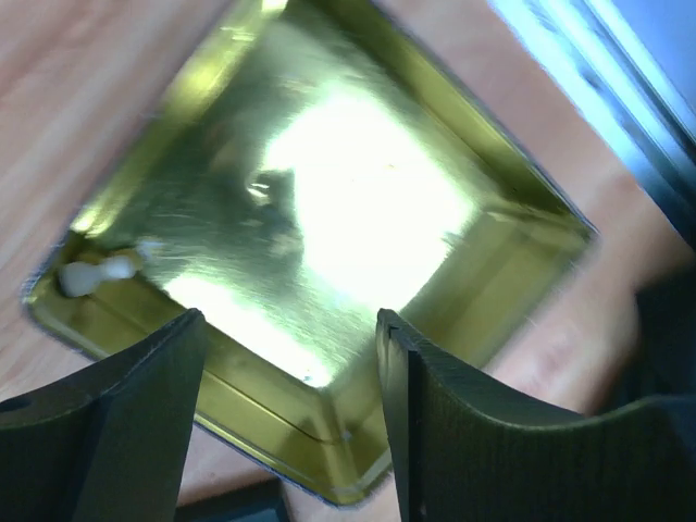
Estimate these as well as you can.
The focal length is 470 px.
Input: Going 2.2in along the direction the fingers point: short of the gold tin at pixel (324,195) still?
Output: Yes
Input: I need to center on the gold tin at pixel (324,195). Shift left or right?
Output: It's right for the gold tin at pixel (324,195).
